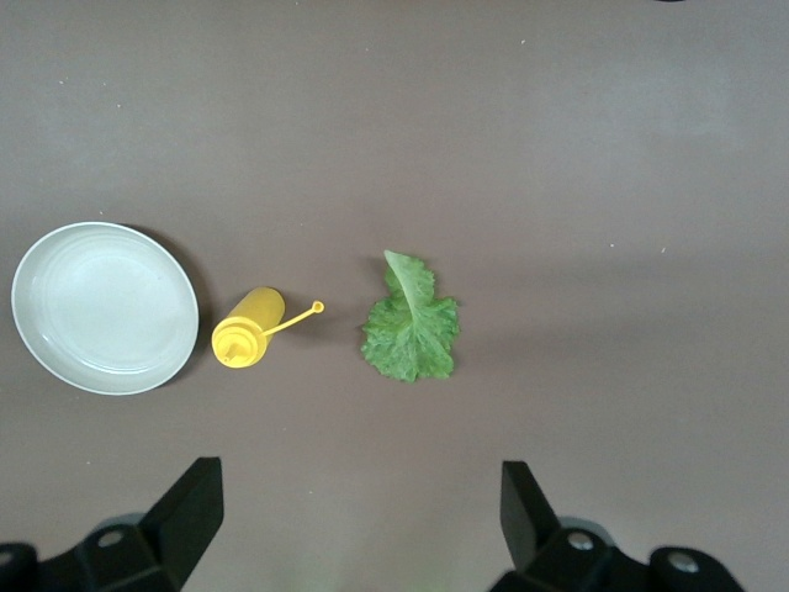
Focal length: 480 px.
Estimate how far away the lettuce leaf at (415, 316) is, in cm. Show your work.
Physical size ≈ 14.0 cm
Opposite edges: (400, 380), (428, 268)
Size in the image = √((428 − 400)² + (380 − 268)²) = 115 px
Distance = focal length × physical size ÷ size in the image = 480 × 14.0 ÷ 115 = 58.4 cm
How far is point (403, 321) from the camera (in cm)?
55.1
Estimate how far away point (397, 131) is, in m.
0.518
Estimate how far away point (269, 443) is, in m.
0.597
